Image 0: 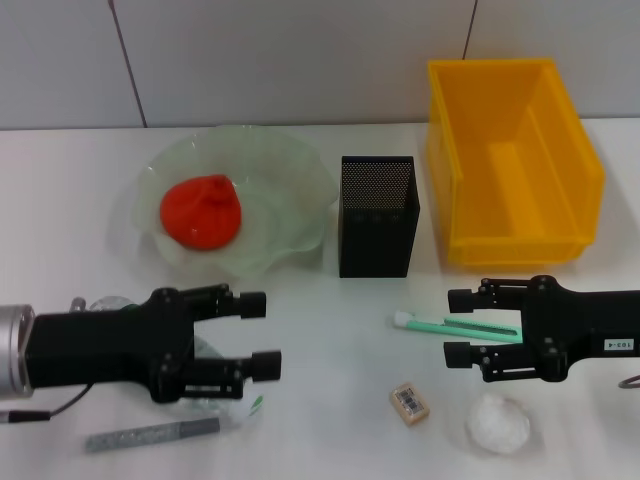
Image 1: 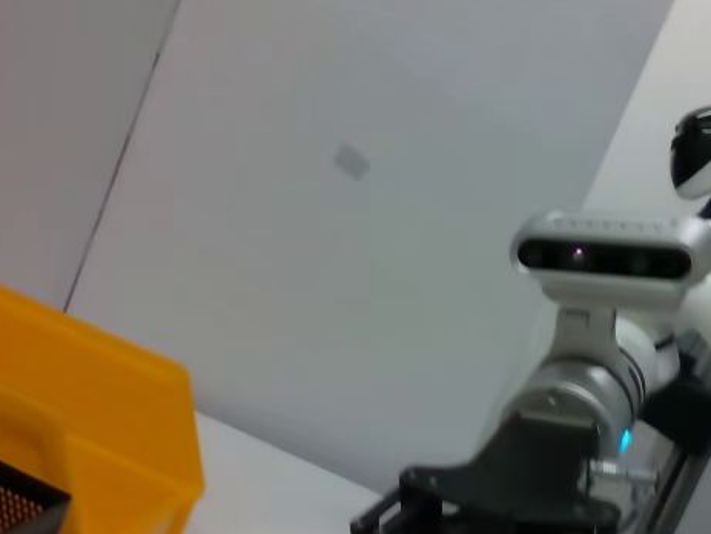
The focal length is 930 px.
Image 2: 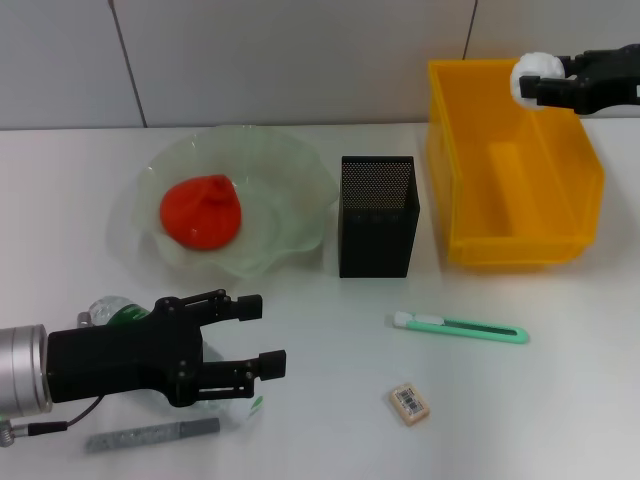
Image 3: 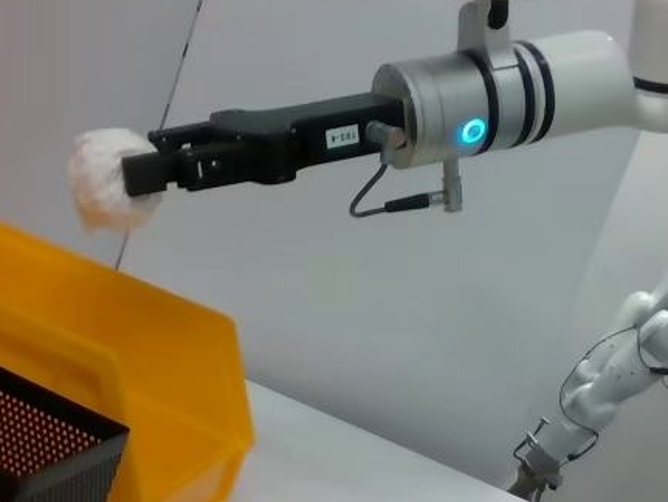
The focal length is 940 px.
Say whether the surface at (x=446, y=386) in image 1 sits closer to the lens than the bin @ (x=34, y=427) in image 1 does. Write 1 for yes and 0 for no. 0
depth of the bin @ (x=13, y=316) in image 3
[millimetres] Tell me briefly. Roughly 400 millimetres from the viewpoint.
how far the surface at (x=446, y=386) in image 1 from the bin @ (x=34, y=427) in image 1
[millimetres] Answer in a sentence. I get 507 millimetres.
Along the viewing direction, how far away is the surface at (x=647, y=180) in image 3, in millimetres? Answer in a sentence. The camera is 2365 millimetres from the surface at (x=647, y=180) in image 3.
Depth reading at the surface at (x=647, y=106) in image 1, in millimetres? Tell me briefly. Looks like 2306 millimetres.
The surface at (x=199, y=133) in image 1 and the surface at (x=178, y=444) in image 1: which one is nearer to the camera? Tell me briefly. The surface at (x=178, y=444) in image 1, I think.
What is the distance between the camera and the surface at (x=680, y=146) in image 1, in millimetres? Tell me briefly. 1970 millimetres.
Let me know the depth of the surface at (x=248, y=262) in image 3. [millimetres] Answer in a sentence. The surface at (x=248, y=262) in image 3 sits about 866 millimetres away.
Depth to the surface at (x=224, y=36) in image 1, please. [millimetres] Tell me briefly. About 843 millimetres from the camera.
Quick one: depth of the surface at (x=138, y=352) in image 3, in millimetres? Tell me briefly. About 526 millimetres.
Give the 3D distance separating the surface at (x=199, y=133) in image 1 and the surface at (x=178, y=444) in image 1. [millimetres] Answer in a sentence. They're about 406 millimetres apart.
